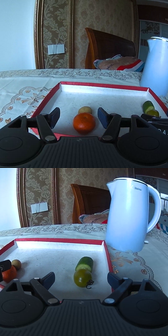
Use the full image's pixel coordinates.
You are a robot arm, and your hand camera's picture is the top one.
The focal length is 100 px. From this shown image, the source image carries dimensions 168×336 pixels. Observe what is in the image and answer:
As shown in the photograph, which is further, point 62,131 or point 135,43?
point 135,43

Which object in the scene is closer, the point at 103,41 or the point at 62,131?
the point at 62,131

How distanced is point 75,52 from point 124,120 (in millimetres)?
1093

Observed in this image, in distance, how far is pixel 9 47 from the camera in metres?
0.604

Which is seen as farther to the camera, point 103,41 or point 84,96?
point 103,41

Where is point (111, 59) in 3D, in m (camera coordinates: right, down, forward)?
(0.390, -0.351, 1.325)

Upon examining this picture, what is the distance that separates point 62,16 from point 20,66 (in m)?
0.619

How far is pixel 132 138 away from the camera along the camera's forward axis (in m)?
0.055

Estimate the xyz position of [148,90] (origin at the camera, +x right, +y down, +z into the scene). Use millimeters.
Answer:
(233, 21, 295)

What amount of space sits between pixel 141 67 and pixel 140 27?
246.4 centimetres

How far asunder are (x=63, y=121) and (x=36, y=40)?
0.746 meters

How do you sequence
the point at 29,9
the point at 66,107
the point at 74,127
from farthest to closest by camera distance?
the point at 29,9 → the point at 66,107 → the point at 74,127

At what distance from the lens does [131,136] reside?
57 millimetres

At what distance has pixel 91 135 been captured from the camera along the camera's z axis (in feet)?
0.561

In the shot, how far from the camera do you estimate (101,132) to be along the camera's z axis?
0.589 ft

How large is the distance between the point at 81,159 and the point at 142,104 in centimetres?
28.9

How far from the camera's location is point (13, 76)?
17.04 inches

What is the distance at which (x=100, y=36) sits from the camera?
121.5cm

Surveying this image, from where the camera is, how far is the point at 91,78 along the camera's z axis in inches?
17.64

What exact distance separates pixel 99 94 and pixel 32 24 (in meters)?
0.780

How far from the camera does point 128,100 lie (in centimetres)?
28.4

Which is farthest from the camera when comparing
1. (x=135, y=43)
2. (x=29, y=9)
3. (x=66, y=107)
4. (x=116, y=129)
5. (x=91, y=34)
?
(x=135, y=43)

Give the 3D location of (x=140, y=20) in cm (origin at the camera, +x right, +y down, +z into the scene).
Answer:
(212.8, -232.2, 259.7)
